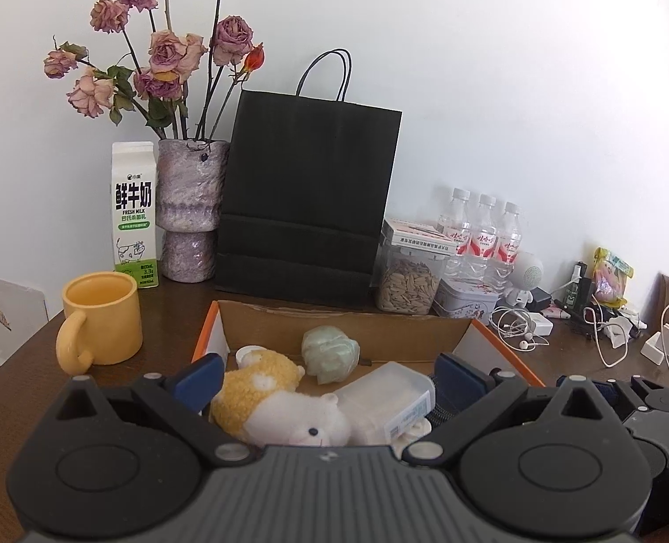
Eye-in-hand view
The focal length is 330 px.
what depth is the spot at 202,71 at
roughly 49 cm

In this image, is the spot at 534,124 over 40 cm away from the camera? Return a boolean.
true

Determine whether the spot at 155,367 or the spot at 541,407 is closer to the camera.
the spot at 541,407

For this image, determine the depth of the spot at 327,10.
roughly 47 cm

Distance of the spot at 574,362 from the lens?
roughly 46 cm

